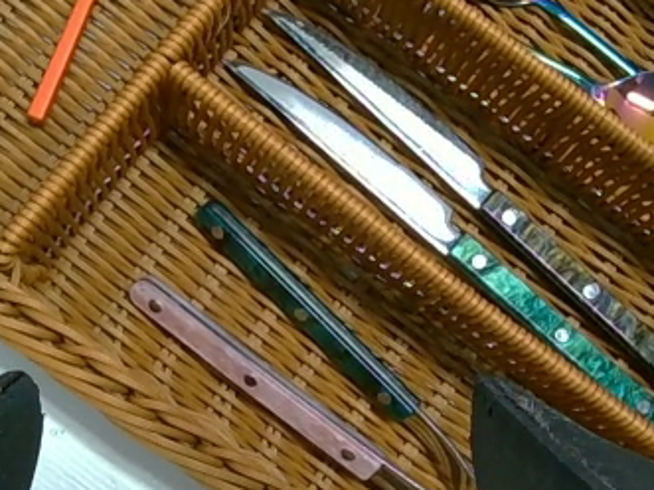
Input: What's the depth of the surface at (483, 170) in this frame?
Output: 33.5 centimeters
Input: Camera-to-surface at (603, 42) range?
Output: 35.8 centimeters
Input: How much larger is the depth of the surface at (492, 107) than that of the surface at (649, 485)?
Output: 23.8 centimeters
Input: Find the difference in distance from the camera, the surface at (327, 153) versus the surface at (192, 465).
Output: 8.1 centimeters
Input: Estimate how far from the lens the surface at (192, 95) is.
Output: 26.7 centimeters
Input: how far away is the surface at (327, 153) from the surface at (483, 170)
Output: 6.7 centimeters
